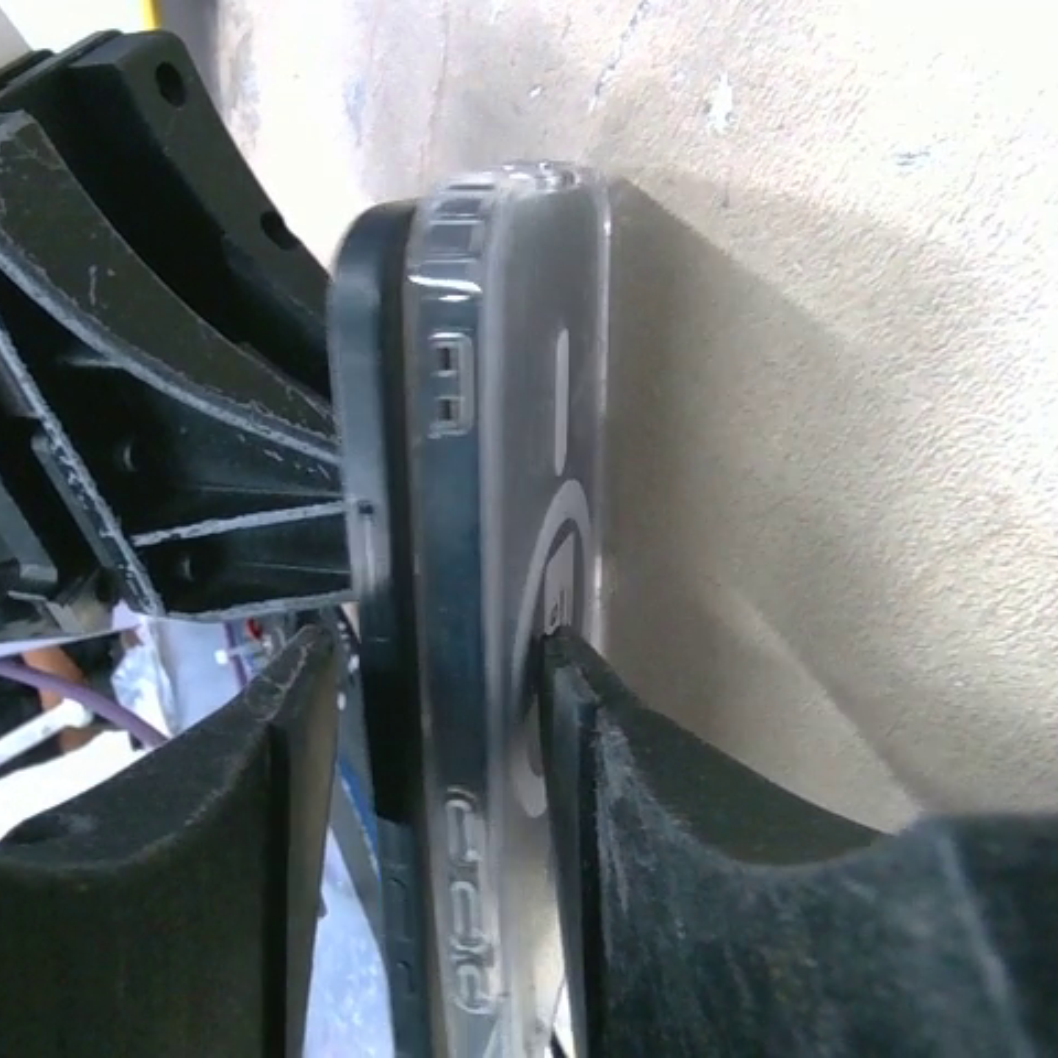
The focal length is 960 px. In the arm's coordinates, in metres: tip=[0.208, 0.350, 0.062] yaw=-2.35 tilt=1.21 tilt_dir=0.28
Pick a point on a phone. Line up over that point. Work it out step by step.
Phone: at (466, 329)
Where the gripper would land: (693, 587)
Gap right in the image ≈ 0.017 m, after correcting for the viewing angle (in raw pixels, the point is left of the landing spot)
Gap up in the image ≈ 0.052 m
Image right, in the arm's axes = (cos(yaw), sin(yaw)) = (cos(-2.35), sin(-2.35)) = (-0.703, -0.711)
Image up, in the arm's axes = (-sin(yaw), cos(yaw)) = (0.711, -0.703)
Move = gap right × image right + gap up × image up = 0.017 × (-0.703, -0.711) + 0.052 × (0.711, -0.703) = (0.025, -0.049) m
Target = tip + move = (0.208, 0.350) + (0.025, -0.049) = (0.233, 0.301) m
Distance to move = √(0.025² + (-0.049)²) = 0.055 m
Lined up before moving (within 0.02 m)? 0.055 ≥ 0.02, so no
